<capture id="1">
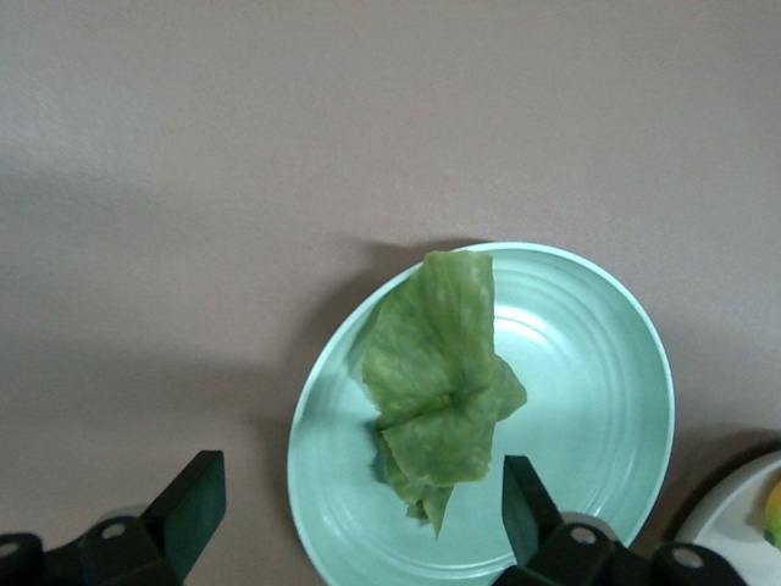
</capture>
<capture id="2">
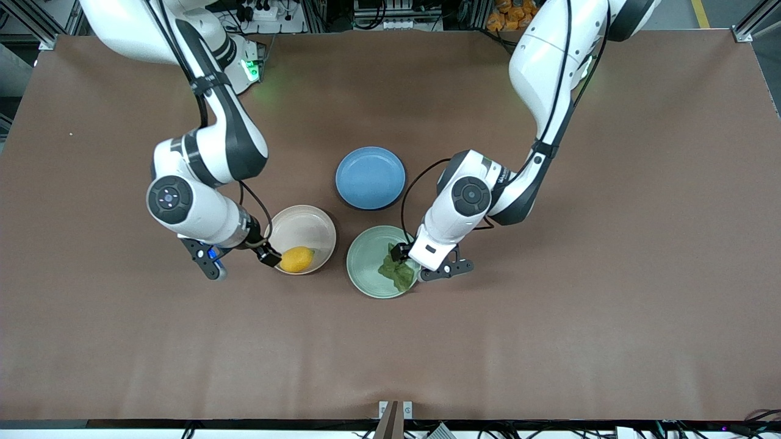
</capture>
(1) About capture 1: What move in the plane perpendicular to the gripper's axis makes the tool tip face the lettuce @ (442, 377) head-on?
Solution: 0.031 meters right, 0.024 meters up.
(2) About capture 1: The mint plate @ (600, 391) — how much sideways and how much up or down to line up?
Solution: 0.120 meters right, 0.005 meters up.
